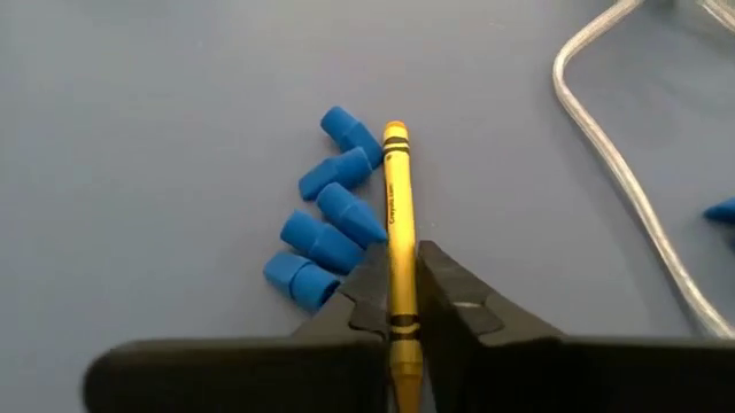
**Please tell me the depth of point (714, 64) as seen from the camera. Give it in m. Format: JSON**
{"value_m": 0.138}

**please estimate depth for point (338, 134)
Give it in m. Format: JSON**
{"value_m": 0.111}

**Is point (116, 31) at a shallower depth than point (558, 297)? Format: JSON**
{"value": false}

